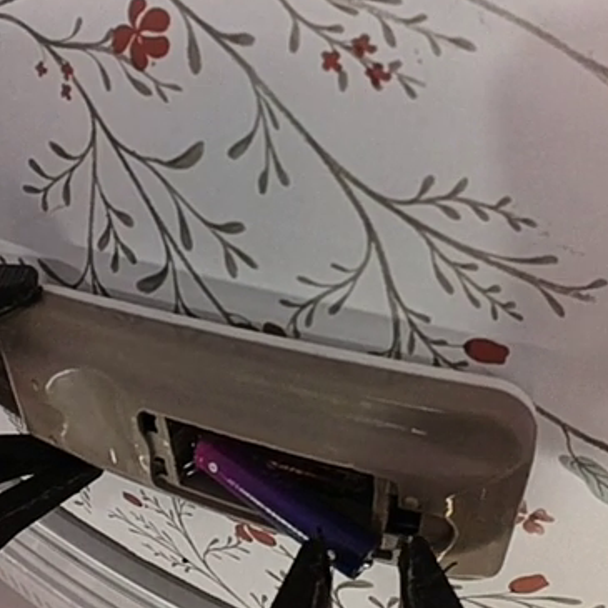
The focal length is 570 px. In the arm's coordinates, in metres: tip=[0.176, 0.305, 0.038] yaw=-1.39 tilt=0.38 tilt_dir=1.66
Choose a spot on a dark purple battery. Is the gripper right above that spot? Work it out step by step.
Dark purple battery: pixel (284, 503)
Going straight down, the gripper lands at: (380, 524)
Gap right in the picture ≈ -0.019 m
Gap up in the picture ≈ 0.001 m
Picture right, in the arm's axes = (cos(yaw), sin(yaw)) = (cos(-1.39), sin(-1.39)) = (0.180, -0.984)
Picture up, in the arm's axes = (-sin(yaw), cos(yaw)) = (0.984, 0.180)
Move = gap right · picture right + gap up · picture up = -0.019 · (0.180, -0.984) + 0.001 · (0.984, 0.180) = (-0.002, 0.019) m
Target = tip + move = (0.176, 0.305) + (-0.002, 0.019) = (0.174, 0.324) m
Distance to move = √((-0.002)² + 0.019²) = 0.019 m
Lined up (within 0.02 m)? 0.019 < 0.02, so yes
